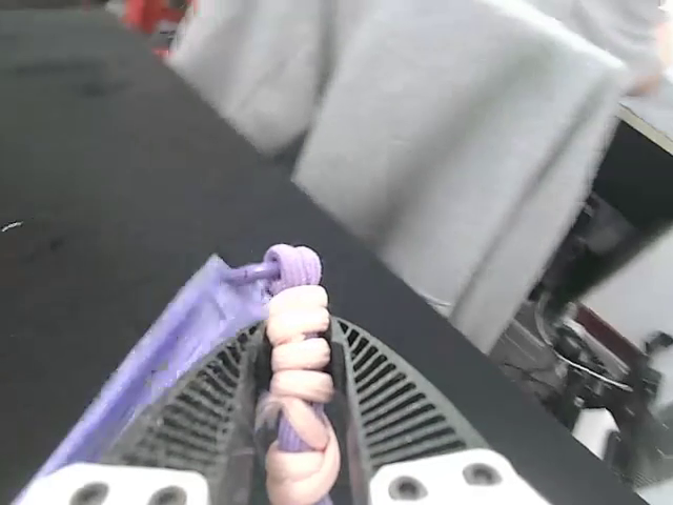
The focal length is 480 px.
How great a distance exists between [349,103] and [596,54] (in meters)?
0.235

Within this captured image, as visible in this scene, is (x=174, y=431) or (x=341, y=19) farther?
(x=341, y=19)

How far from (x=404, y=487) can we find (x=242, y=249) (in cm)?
37.3

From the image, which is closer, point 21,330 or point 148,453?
point 148,453

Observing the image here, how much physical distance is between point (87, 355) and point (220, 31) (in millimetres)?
394

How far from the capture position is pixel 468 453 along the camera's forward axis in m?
0.080

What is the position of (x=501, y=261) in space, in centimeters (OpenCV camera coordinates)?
(19.0, 1.4, 53.6)

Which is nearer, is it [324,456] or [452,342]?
[324,456]

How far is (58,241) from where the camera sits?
0.374m

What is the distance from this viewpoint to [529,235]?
51.0cm

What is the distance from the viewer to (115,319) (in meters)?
0.354

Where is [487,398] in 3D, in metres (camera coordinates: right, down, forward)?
(0.142, 0.136, 0.435)

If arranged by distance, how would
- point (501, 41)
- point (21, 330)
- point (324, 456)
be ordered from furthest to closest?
point (501, 41) → point (21, 330) → point (324, 456)

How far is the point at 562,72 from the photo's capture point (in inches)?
16.98

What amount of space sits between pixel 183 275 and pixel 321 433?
30.7cm

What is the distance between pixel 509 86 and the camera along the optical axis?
45.1cm

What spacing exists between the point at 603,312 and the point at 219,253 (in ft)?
4.503

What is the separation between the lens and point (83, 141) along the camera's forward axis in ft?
1.449

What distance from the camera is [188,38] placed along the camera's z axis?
0.561 m

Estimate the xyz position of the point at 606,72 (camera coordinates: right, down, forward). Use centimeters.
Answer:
(24.2, -15.6, 42.2)

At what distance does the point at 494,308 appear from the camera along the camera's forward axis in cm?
56.0

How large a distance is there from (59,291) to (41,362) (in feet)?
0.181

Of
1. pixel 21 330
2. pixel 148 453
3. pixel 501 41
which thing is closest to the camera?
pixel 148 453
